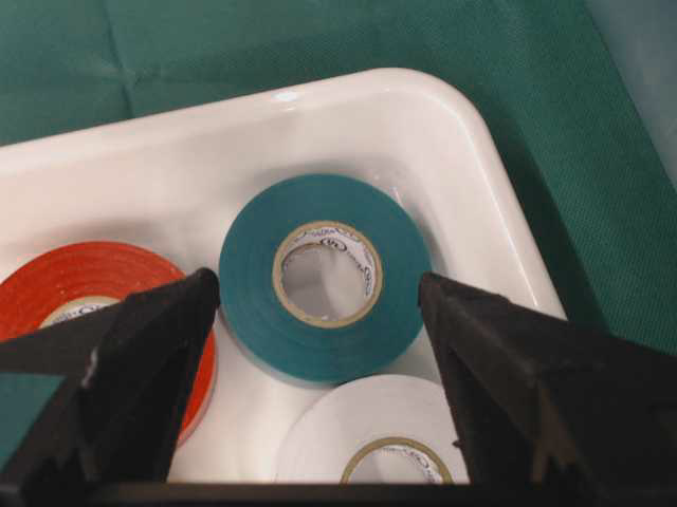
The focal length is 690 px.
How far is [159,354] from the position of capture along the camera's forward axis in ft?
0.377

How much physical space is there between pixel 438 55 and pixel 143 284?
0.151 meters

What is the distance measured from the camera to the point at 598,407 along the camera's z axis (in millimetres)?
81

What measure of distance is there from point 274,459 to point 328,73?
149 millimetres

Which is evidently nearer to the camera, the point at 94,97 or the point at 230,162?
the point at 230,162

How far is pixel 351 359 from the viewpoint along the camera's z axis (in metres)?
0.222

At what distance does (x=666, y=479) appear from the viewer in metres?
0.079

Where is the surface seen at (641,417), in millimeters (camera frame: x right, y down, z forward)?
(36, 18, 80)

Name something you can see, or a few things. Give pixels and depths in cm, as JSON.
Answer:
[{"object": "white roll", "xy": [370, 444], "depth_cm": 21.3}, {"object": "teal roll", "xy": [323, 276], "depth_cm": 24.7}]

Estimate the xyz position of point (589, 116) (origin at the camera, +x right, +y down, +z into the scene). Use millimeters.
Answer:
(103, -59, 278)

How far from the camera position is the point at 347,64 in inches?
10.80

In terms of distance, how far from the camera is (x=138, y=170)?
22.5cm

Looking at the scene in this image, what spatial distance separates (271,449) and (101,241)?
0.088 meters

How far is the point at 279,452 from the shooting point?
0.738 feet

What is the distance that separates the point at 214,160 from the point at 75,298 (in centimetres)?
6.4

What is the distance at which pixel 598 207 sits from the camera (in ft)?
0.872

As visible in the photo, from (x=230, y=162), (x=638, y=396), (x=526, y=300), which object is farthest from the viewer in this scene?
(x=230, y=162)

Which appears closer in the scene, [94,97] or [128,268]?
[128,268]
